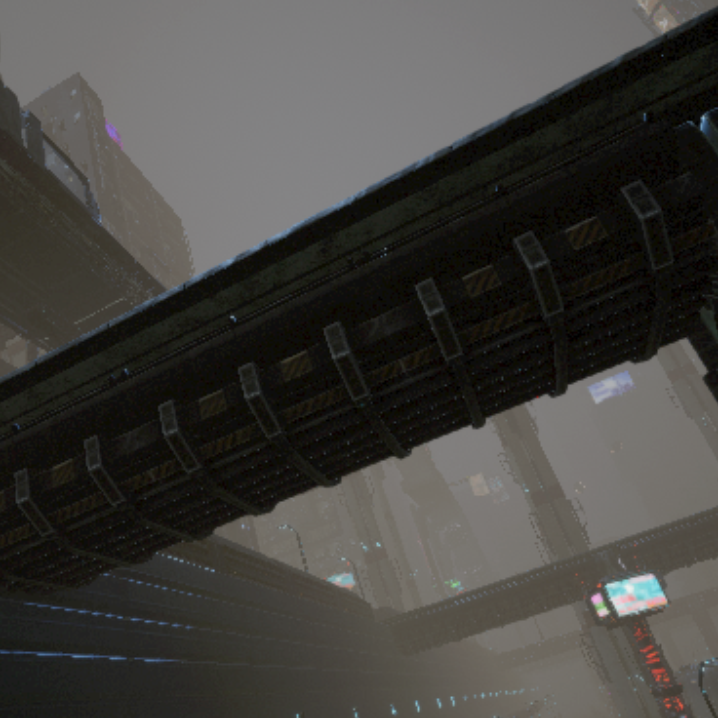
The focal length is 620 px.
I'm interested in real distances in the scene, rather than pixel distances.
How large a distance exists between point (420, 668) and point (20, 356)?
35.0 metres

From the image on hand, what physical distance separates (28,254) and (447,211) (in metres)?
17.2

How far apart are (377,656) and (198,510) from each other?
2417 cm

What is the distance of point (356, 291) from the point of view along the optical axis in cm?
869

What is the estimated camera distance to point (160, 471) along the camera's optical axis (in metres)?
8.91

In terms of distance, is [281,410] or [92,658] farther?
[92,658]

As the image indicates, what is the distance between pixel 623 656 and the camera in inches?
1570

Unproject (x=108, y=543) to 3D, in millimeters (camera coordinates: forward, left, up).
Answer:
(9940, 4243, -3106)

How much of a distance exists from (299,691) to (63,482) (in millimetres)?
14638

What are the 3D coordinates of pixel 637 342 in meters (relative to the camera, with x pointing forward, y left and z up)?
(9.41, -3.97, 0.17)

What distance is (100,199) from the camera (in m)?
48.5

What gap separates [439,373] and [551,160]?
3059 millimetres

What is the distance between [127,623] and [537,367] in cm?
1040

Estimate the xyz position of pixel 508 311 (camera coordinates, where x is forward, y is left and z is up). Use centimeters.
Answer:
(837, -189, 56)

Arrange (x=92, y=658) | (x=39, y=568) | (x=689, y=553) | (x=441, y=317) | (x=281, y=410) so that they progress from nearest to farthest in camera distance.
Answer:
(x=441, y=317)
(x=281, y=410)
(x=39, y=568)
(x=92, y=658)
(x=689, y=553)

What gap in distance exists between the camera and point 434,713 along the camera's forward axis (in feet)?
122

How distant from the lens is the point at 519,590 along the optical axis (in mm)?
33761

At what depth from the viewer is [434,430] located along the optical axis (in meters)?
9.83

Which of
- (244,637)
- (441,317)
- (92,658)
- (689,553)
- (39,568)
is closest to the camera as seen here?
(441,317)

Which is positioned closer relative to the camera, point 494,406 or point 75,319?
point 494,406

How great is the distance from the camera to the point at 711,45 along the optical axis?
8.13m

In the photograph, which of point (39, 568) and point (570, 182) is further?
point (39, 568)

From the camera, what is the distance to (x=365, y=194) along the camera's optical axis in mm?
8178
